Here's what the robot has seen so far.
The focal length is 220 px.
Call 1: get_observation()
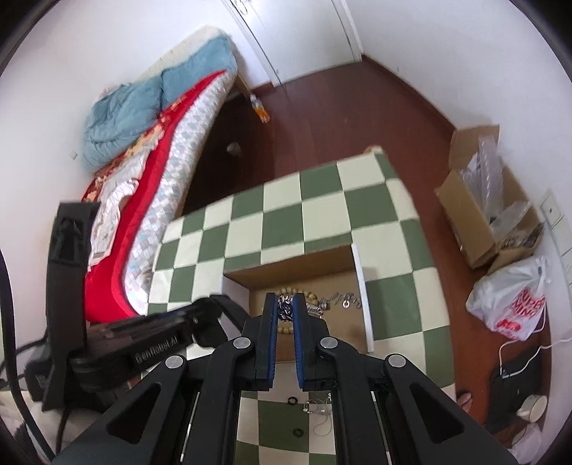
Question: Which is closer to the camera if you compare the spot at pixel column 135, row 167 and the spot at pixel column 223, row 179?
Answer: the spot at pixel column 135, row 167

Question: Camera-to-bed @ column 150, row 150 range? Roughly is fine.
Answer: 32 inches

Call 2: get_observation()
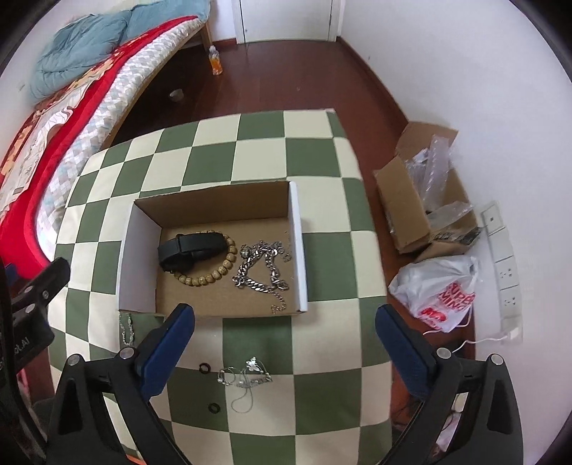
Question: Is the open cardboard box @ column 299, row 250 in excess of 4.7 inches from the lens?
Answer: yes

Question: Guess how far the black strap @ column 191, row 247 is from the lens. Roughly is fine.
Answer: 8 inches

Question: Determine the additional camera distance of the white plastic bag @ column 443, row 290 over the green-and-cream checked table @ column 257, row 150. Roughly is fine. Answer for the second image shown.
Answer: 8 inches

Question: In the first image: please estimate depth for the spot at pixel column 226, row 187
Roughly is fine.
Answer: 50 inches

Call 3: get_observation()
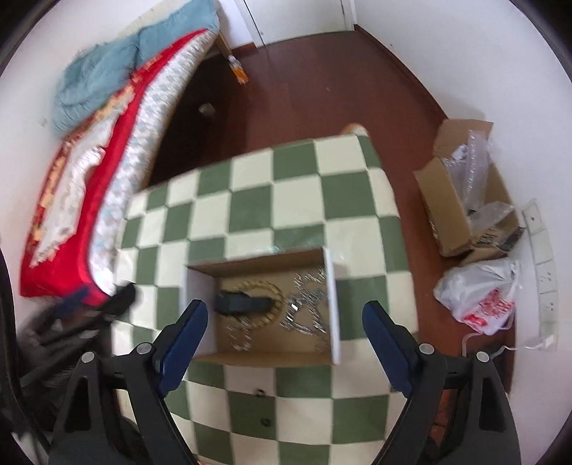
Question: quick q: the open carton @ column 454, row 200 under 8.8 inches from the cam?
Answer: no

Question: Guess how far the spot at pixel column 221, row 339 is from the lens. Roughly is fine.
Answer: 12 inches

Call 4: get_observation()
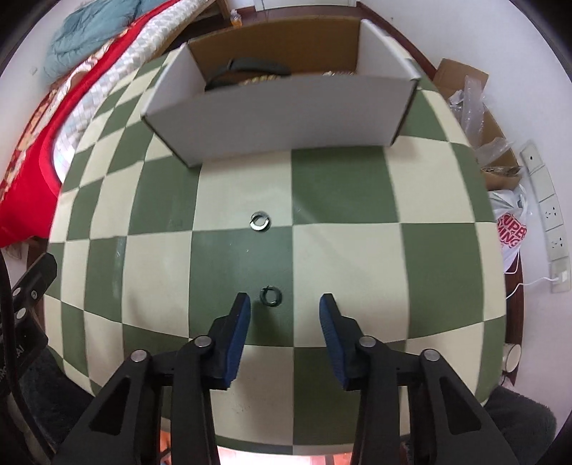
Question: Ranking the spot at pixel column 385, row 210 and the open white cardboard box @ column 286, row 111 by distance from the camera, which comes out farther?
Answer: the spot at pixel column 385, row 210

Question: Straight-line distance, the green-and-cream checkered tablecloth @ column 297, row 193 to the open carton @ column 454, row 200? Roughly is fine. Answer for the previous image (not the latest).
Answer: 20 inches

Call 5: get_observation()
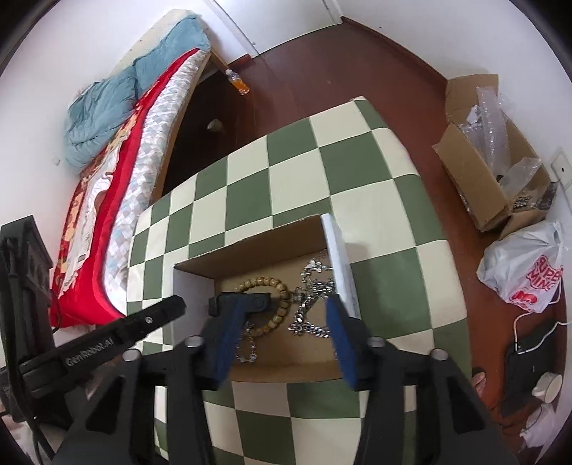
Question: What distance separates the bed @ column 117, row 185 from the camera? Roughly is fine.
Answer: 22 inches

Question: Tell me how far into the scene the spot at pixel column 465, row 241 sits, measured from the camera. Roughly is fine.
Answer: 20 inches

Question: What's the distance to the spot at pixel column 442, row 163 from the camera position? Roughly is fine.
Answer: 24 inches

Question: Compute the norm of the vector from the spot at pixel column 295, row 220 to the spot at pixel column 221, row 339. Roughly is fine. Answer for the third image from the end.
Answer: 8 inches

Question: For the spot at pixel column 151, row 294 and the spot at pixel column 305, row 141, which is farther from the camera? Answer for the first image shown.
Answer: the spot at pixel column 305, row 141

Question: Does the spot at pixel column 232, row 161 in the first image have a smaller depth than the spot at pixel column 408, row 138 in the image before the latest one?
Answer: no

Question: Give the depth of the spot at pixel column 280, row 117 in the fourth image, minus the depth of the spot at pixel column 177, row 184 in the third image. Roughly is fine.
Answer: -11 inches

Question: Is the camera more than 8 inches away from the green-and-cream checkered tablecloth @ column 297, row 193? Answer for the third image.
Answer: yes

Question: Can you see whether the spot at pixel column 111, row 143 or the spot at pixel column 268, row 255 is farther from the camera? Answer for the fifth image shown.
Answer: the spot at pixel column 111, row 143

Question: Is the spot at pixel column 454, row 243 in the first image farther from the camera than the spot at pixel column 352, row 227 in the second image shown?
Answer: yes

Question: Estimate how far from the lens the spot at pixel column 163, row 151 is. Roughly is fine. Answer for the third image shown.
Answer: 47 inches

